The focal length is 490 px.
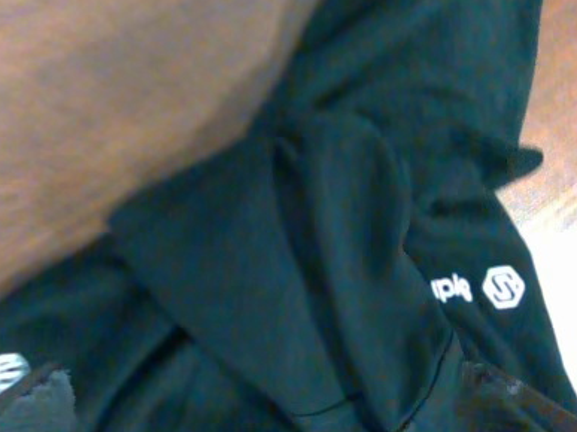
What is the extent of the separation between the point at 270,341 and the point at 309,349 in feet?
0.061

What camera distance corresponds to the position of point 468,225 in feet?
0.933

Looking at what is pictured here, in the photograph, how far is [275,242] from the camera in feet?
0.734

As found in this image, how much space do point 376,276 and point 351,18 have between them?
6.70 inches

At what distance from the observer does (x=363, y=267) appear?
0.780ft

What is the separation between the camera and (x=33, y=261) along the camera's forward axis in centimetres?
23.1

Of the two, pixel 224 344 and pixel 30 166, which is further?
pixel 30 166

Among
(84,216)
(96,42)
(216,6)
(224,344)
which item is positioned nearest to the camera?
(224,344)

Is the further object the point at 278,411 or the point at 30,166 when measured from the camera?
the point at 30,166

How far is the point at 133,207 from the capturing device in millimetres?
226

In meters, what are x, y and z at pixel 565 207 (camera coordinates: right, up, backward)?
(0.179, 0.005, -0.319)

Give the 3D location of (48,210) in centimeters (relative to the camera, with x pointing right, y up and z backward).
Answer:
(-12.2, 0.3, -24.0)

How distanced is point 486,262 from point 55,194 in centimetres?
23.7

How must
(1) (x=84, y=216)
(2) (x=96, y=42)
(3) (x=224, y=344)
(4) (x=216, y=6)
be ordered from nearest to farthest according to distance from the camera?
(3) (x=224, y=344) < (1) (x=84, y=216) < (2) (x=96, y=42) < (4) (x=216, y=6)

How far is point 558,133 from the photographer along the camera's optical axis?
0.338m

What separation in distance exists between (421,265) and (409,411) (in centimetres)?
7.6

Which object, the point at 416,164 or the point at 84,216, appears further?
the point at 416,164

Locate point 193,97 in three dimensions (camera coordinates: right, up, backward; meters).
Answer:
(-0.056, 0.069, -0.280)

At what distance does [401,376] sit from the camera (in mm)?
233

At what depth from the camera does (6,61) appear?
0.259 meters

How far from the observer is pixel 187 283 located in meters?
0.211

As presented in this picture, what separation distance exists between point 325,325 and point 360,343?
18 mm

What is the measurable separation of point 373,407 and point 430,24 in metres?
0.237
